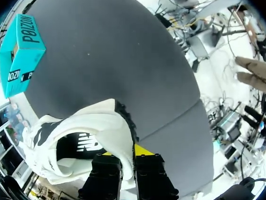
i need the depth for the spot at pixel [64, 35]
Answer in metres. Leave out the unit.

0.262

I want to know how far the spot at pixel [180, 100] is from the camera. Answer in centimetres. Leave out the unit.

33.9

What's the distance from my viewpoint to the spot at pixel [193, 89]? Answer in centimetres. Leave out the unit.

32.8

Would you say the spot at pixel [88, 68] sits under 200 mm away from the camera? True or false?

False

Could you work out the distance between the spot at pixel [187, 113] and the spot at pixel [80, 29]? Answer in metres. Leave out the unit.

0.519

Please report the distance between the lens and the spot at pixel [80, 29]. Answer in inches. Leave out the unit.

10.3

